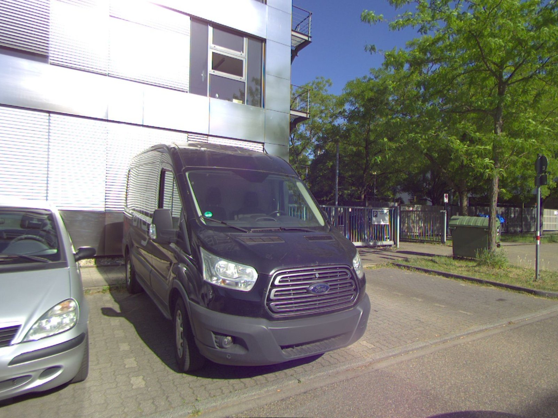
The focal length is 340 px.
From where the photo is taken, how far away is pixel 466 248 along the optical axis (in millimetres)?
10896

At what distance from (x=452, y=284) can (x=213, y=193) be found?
18.6 ft

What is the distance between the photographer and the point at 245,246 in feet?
9.86

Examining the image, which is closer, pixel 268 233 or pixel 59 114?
pixel 268 233

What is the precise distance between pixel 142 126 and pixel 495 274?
9.55 m

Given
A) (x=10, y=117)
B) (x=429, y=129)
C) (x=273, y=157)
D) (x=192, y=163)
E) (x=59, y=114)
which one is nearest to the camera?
(x=192, y=163)

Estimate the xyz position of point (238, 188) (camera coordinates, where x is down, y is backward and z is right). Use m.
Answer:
(-0.30, -5.16, -0.61)

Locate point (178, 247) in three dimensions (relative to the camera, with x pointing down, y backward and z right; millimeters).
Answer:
(367, -3395, -1001)

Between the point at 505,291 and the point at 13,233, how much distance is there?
851cm

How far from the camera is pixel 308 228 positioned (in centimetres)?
381

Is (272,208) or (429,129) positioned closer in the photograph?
(272,208)

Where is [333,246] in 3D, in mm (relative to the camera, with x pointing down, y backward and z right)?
(367, -3497, 556)

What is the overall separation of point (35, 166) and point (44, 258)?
6115 mm

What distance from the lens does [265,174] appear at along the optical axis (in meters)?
4.57

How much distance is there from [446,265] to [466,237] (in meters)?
2.00

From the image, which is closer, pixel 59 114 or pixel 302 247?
pixel 302 247

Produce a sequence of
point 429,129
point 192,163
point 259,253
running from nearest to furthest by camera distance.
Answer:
point 259,253 < point 192,163 < point 429,129

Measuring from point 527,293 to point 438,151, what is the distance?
17515 millimetres

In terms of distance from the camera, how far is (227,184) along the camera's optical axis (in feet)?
16.6

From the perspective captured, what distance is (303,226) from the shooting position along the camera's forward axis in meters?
3.90

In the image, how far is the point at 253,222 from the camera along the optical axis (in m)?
3.63

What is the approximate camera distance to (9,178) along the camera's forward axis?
771cm

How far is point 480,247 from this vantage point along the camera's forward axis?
9117mm
